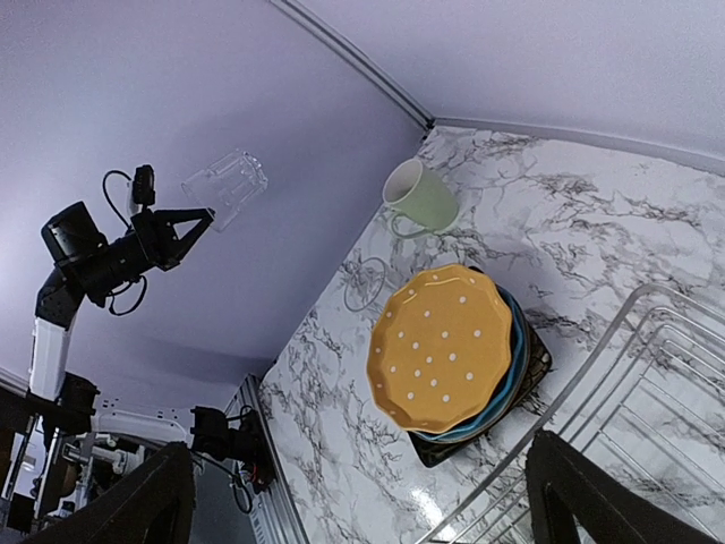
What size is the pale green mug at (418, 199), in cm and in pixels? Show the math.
Physical size ≈ 11.8 cm
Edges: (408, 160), (428, 233)
Apparent size = sqrt((428 - 408)^2 + (233 - 160)^2) = 76 px
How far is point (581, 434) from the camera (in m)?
0.306
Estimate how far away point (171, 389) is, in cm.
83.9
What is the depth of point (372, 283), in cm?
69.5
